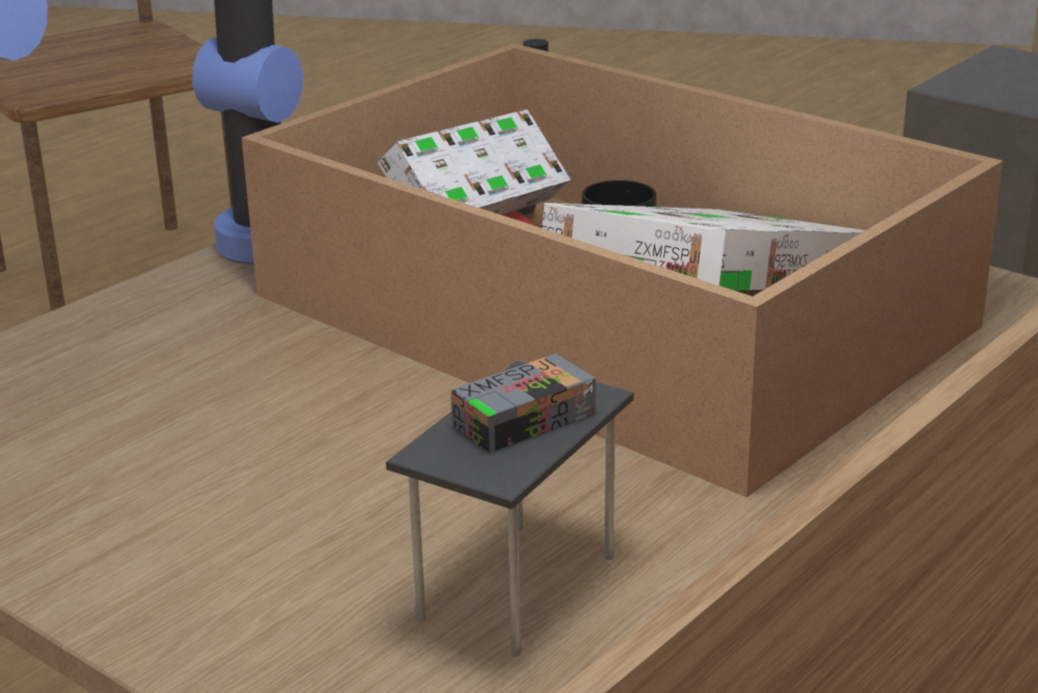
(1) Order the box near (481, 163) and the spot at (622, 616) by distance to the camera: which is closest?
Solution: The spot at (622, 616)
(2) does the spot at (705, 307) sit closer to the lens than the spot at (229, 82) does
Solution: Yes
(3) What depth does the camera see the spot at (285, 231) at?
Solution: 1.61 m
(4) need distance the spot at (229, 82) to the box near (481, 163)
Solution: 0.28 m
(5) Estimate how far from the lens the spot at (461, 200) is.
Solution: 1.56 m
